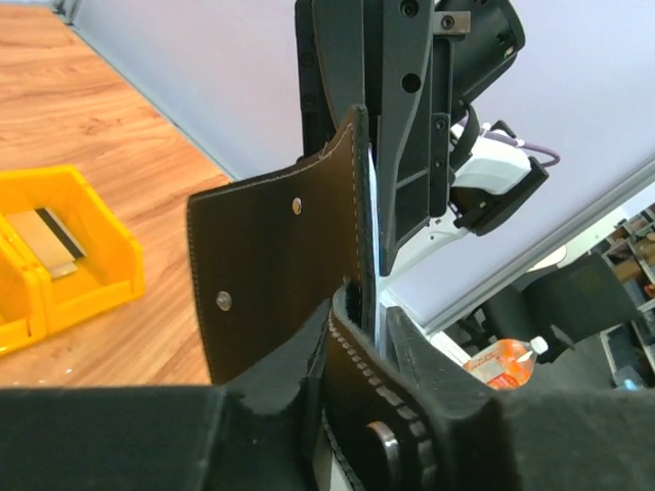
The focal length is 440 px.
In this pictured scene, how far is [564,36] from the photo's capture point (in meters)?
0.683

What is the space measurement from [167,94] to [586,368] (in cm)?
444.3

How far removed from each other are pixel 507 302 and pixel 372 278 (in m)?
2.596

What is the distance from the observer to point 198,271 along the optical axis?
0.200 metres

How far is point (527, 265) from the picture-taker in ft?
2.787

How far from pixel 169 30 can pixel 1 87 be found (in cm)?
32.9

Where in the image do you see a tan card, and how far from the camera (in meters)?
(45,237), 0.568 meters

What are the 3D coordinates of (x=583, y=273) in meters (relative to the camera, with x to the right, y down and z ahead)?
(1.522, 0.166, 2.487)

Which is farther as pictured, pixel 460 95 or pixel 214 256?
pixel 460 95

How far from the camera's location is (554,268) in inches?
111.48

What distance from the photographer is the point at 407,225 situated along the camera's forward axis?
19.9 cm

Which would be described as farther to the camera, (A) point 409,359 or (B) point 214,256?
(B) point 214,256

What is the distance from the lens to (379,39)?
18.0 centimetres

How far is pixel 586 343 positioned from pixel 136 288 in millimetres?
5058

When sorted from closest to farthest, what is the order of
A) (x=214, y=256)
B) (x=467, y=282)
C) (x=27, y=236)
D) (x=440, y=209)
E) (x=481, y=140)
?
(x=214, y=256), (x=440, y=209), (x=481, y=140), (x=27, y=236), (x=467, y=282)

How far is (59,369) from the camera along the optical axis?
1.630 feet

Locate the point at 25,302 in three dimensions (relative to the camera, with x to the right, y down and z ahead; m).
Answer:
(-0.301, 0.057, 0.465)

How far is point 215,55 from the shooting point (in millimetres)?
892
